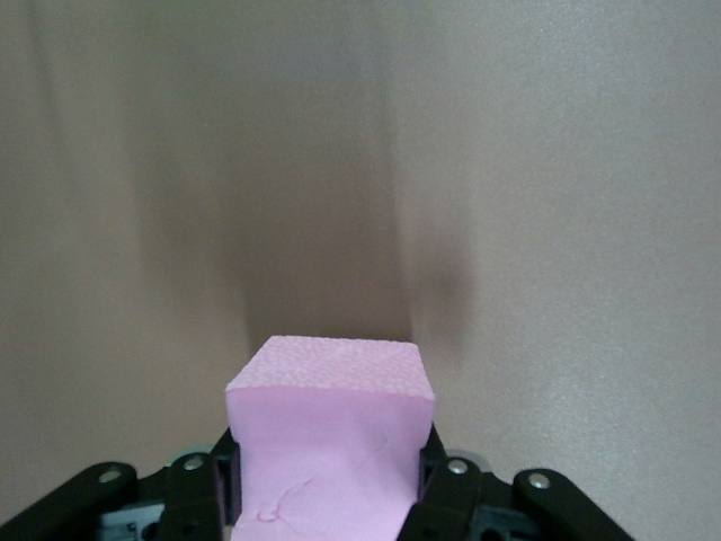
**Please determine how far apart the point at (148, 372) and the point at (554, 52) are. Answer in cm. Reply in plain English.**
My estimate is 22.3cm.

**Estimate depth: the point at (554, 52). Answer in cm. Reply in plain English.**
Around 16.0cm.

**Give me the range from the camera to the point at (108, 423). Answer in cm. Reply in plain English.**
Looks like 21.8cm.

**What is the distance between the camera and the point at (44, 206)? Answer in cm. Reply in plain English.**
20.9cm, roughly.

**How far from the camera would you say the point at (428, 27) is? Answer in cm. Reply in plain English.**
Its depth is about 16.7cm.

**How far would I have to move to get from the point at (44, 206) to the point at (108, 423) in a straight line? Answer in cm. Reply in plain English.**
Best guess: 11.1cm.

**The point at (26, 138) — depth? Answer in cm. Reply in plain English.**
The point at (26, 138) sits about 20.7cm away.

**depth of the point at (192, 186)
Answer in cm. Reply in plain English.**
Somewhere near 19.4cm.

